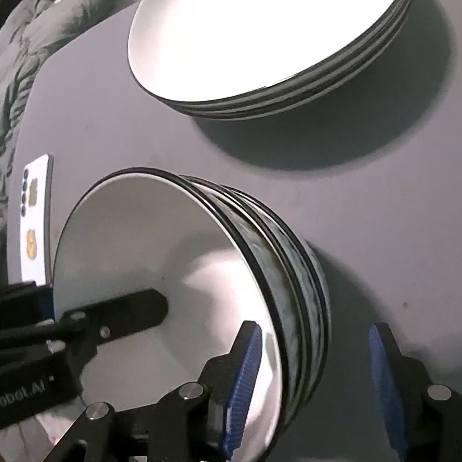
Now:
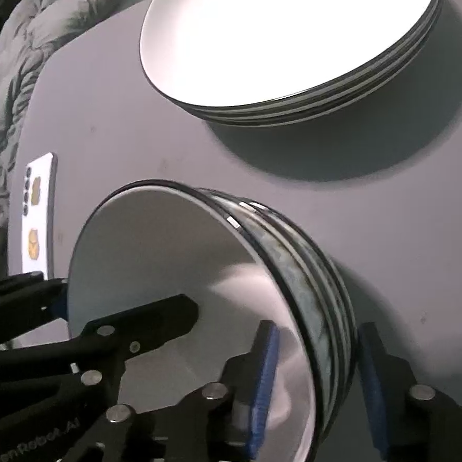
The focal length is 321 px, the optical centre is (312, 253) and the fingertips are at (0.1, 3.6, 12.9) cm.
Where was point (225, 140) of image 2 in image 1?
[209, 134]
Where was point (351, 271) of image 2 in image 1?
[330, 256]
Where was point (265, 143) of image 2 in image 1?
[246, 136]
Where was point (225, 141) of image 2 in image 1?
[209, 135]
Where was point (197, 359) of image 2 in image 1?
[171, 347]
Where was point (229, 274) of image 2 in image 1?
[206, 263]
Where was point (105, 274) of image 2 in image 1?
[88, 263]
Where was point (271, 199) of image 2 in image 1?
[253, 189]
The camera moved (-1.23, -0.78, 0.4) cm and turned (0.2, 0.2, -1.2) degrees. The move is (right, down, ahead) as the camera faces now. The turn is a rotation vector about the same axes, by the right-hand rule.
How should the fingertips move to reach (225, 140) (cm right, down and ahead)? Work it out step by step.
Same point in image 1: (209, 134)
Lens distortion: too large to triangulate
Depth ≈ 21.5 cm
Right of the camera ≈ -6.3 cm
Down from the camera ≈ -8.2 cm
Offset = (right, down, depth) − fingertips = (-6.3, -8.2, 21.5) − (0.1, 3.6, 12.9) = (-6.4, -11.8, 8.6) cm
Would closing now pinch that exact spot? no
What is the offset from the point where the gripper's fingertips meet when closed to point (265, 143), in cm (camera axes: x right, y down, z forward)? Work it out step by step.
Same point in image 1: (246, 136)
Lens distortion: small
Corrected for the turn = (246, 136) rotated by (-0.2, -0.2, 1.2) degrees = (247, 136)
Disparity in x = 247 − 265 = -18 px
Pixels from centre = 247 − 312 = -65 px
Depth = (focal length × move right − pixels from centre × move ahead) ÷ disparity = (321 × (-1.23) − (-65) × 0.4) ÷ (-18) = (-394.83 − (-26)) ÷ (-18) = -368.83 ÷ (-18) = 20.5 cm
Right of the camera ≈ -3.2 cm
Down from the camera ≈ -7.4 cm
Offset = (right, down, depth) − fingertips = (-3.2, -7.4, 20.5) − (0.1, 3.6, 12.9) = (-3.3, -11.0, 7.6) cm
Would closing now pinch that exact spot? no
